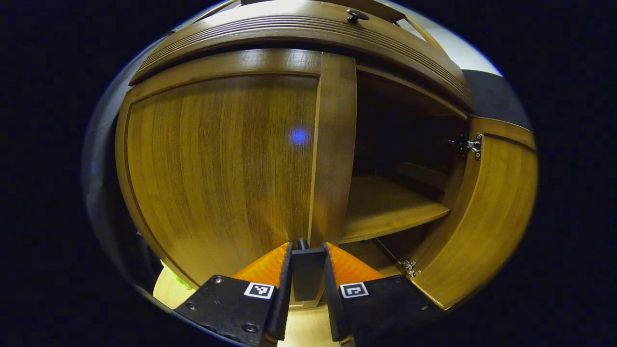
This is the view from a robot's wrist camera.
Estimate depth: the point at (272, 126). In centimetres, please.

10.7

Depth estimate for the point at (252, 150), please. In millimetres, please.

110

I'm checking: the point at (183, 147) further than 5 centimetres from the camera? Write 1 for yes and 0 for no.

1

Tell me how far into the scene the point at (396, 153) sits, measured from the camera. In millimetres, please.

384

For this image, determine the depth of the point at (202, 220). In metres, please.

0.121

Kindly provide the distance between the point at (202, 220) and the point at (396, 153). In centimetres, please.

46.0

